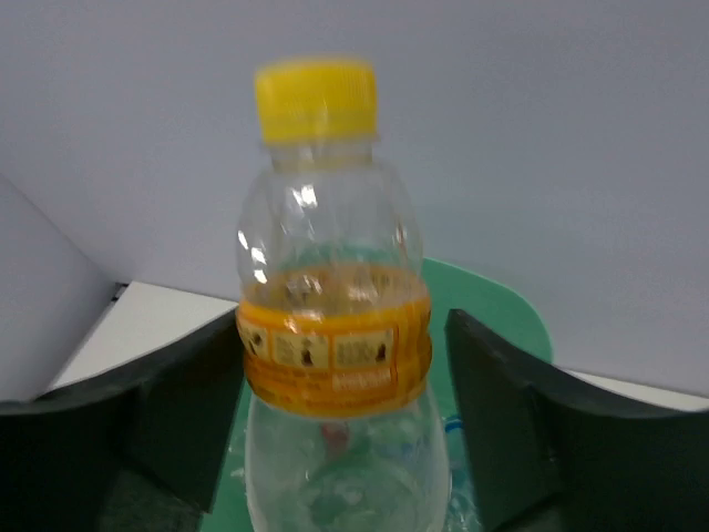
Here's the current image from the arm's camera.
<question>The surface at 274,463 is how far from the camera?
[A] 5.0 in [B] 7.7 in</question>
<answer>[A] 5.0 in</answer>
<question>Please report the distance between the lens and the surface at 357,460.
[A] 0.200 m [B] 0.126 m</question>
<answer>[B] 0.126 m</answer>
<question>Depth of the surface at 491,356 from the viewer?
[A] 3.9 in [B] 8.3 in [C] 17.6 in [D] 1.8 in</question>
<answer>[A] 3.9 in</answer>
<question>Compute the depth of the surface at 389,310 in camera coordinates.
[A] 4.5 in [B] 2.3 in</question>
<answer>[A] 4.5 in</answer>
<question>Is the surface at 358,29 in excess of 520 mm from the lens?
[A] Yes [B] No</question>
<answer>[B] No</answer>
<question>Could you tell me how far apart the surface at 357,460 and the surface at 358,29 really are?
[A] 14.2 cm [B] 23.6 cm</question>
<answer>[B] 23.6 cm</answer>
